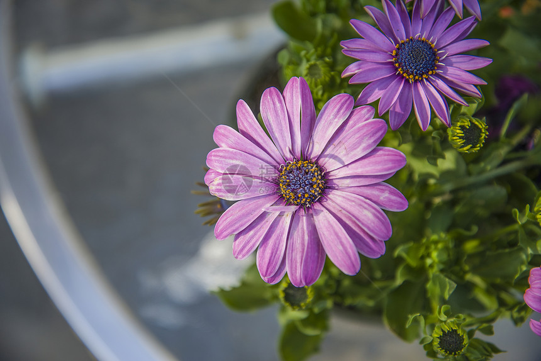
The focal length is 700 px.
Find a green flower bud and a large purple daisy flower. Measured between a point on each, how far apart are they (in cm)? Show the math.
Green flower bud: pixel (467, 134), depth ≈ 23.2 cm
Large purple daisy flower: pixel (305, 185), depth ≈ 22.7 cm
Gap in the image plane ≈ 5.7 cm
Depth gap = 23.2 - 22.7 = 0.5 cm
Total distance = √(gap in the image plane² + depth gap²) = √(5.7² + 0.5²) = 5.7 cm
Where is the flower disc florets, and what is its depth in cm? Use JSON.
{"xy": [416, 58], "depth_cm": 22.6}
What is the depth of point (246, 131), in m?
0.224
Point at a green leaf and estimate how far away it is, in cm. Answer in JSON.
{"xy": [497, 264], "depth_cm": 26.0}
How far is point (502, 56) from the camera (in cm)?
29.6
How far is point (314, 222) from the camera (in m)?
0.223
